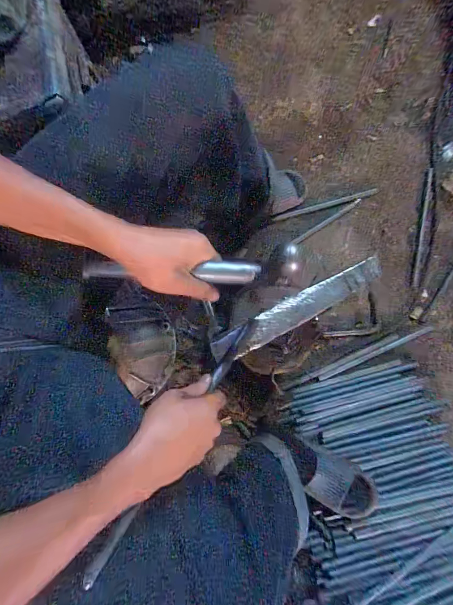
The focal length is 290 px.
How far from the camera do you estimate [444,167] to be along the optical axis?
31.88 inches

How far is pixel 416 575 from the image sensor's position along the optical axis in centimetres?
63.0

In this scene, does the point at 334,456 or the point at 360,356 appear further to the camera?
the point at 360,356

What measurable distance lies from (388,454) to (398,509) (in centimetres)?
11.0

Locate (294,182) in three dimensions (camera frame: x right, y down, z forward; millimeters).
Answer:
(188, -330, 803)

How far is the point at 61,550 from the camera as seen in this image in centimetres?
26.5

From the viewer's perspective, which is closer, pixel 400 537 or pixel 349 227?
pixel 400 537

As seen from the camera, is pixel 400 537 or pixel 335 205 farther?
pixel 335 205

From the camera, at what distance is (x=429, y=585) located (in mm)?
625

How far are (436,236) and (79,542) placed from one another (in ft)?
3.29

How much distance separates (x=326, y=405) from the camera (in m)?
0.75

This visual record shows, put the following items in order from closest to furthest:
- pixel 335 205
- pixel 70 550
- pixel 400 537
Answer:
1. pixel 70 550
2. pixel 400 537
3. pixel 335 205

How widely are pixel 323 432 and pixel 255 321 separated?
1.471 feet

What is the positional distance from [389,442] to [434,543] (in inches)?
8.40

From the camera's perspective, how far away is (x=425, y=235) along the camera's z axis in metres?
0.83

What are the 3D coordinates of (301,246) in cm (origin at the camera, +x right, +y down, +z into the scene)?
(21.8, -16.1, 84.1)

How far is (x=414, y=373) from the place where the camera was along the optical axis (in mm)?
767

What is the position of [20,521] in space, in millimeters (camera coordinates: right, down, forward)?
(-190, 201, 268)

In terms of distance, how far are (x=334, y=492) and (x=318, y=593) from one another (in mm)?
220

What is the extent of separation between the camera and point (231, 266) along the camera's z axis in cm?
33.0

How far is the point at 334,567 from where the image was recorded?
0.65 metres

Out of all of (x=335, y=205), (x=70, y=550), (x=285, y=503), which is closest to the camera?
(x=70, y=550)

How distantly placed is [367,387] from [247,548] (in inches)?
18.22
